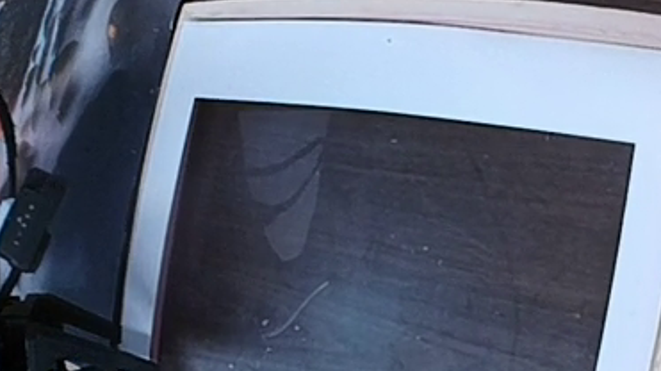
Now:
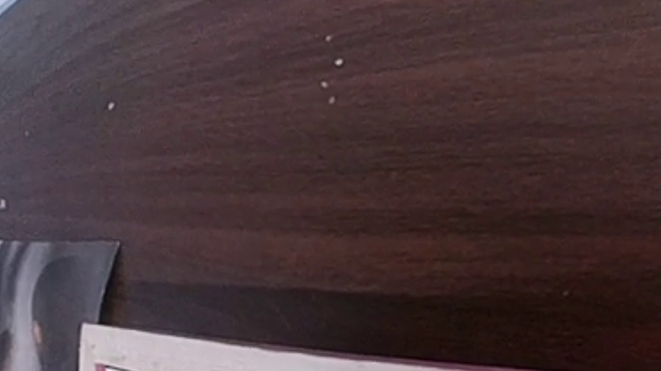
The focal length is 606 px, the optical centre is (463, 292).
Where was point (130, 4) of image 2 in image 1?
out of view
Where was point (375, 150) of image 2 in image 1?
out of view
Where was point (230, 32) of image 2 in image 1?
out of view
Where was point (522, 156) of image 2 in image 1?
out of view
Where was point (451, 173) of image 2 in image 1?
out of view
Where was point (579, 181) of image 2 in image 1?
out of view
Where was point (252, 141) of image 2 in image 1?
out of view
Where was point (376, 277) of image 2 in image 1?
out of view
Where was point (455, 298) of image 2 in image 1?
out of view
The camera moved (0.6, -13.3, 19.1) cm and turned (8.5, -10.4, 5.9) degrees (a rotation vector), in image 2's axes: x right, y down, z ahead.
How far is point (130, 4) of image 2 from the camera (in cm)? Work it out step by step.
Match in image 1: out of view, so can't triangulate
Depth by eye: about 25.2 cm
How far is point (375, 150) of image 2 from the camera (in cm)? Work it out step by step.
Match in image 1: out of view, so can't triangulate
Depth by eye: about 17.1 cm
